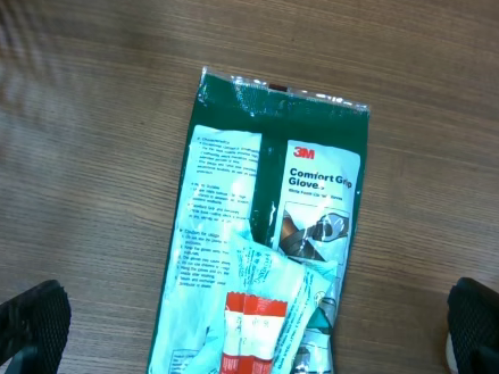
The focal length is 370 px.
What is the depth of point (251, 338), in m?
0.198
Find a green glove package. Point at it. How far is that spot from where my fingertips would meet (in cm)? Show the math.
Where the fingertips would meet: at (258, 300), depth ≈ 9.5 cm
Green glove package: at (268, 199), depth ≈ 26.7 cm
Forward = object depth − fingertip depth = 26.7 − 9.5 = 17.2 cm
Right of the fingertips ≈ 0.5 cm
Down from the fingertips ≈ -1.3 cm
Distance = √(forward² + right² + down²) = √(17.2² + 0.5² + (-1.3)²) = 17.3 cm
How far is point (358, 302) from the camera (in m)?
0.278
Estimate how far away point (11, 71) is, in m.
0.270
